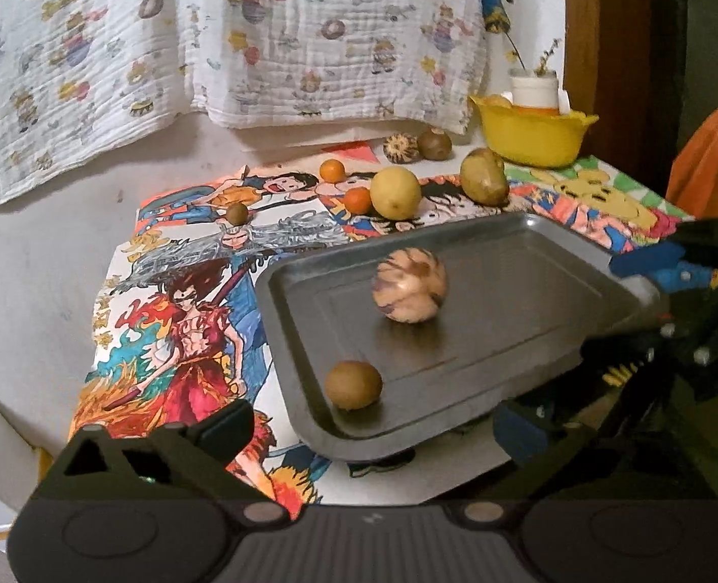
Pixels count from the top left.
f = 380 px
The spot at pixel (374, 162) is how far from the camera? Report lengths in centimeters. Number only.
56.7
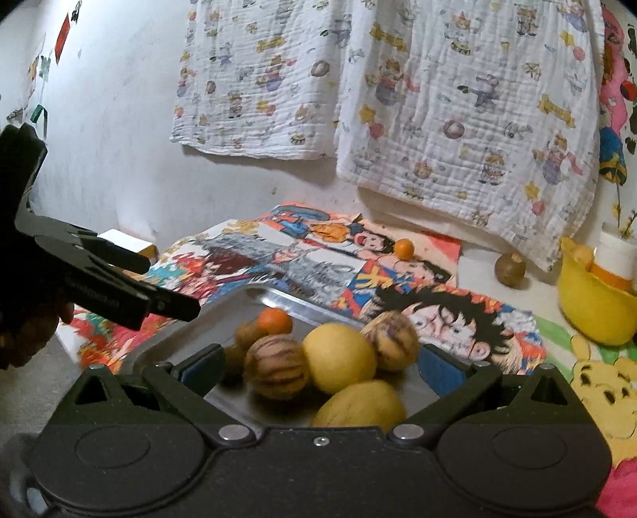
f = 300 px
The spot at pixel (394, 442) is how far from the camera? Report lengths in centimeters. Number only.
5.3
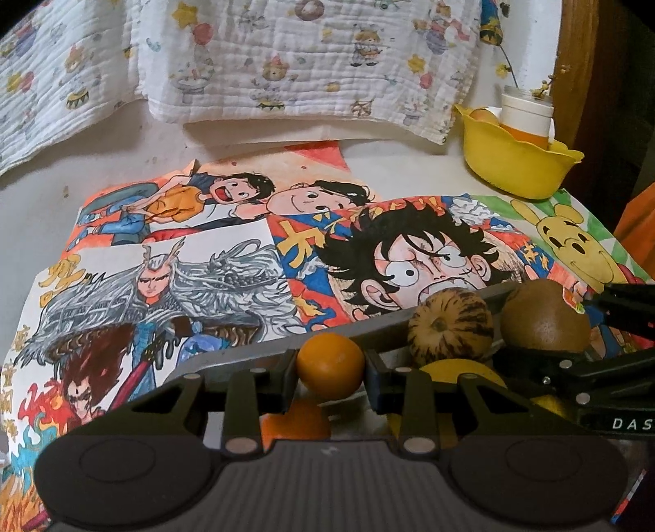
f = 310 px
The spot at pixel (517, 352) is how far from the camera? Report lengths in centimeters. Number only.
14.0
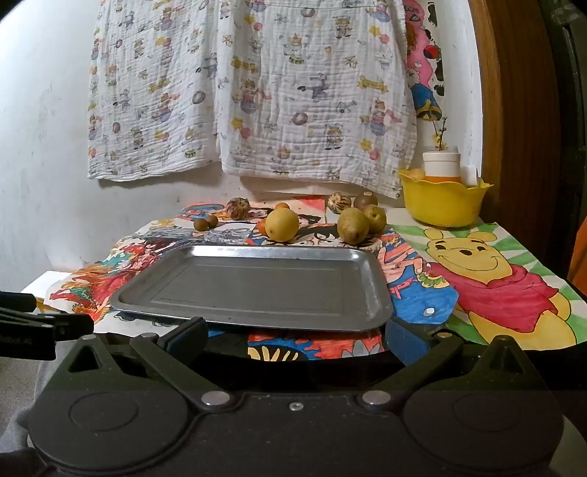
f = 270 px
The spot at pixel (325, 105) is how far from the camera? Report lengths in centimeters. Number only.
56.4
